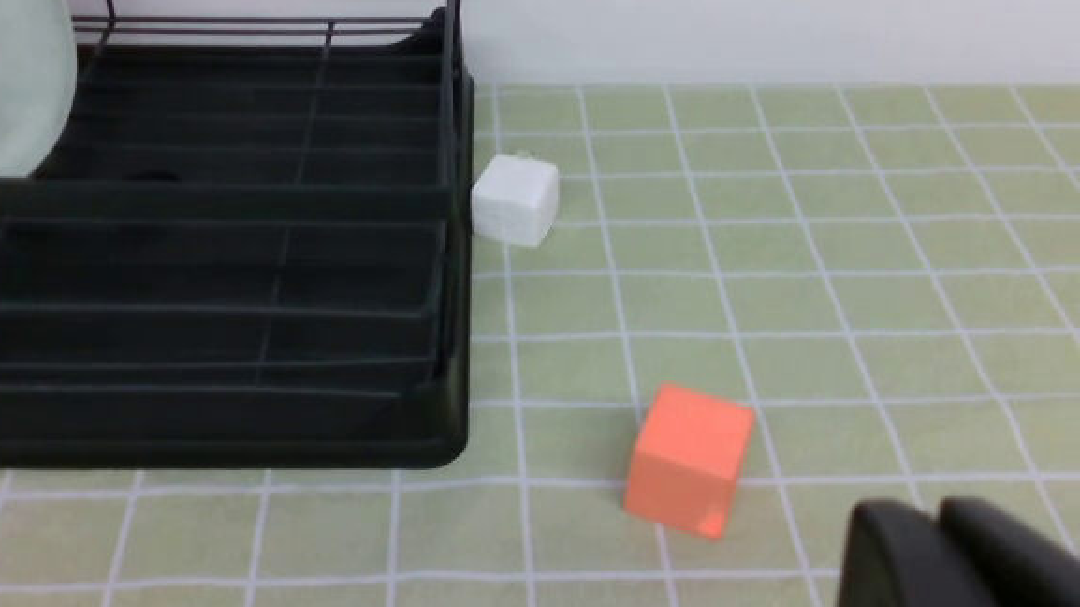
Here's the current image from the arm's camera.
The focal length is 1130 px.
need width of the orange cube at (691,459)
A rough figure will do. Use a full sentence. In reality, the orange cube at (691,459) is 4 centimeters wide.
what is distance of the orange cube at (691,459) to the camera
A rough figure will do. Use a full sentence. The depth of the orange cube at (691,459) is 42 centimeters.
